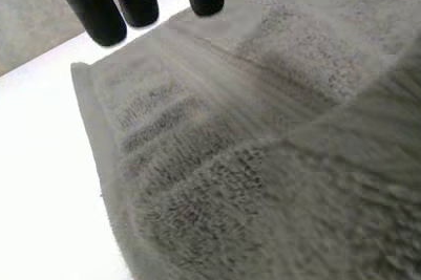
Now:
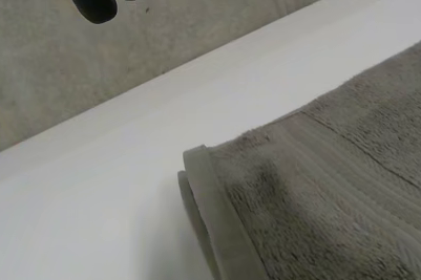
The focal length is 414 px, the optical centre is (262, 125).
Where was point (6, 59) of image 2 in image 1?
out of view
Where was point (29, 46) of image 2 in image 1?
out of view
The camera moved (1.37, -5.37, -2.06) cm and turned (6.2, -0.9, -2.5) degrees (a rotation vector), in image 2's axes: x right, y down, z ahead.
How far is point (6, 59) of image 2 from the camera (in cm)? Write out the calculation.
In image 1: out of view, so can't triangulate
Depth by eye ≈ 58.6 cm
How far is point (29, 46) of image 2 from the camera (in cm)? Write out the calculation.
In image 1: out of view, so can't triangulate
Depth by eye ≈ 59.1 cm
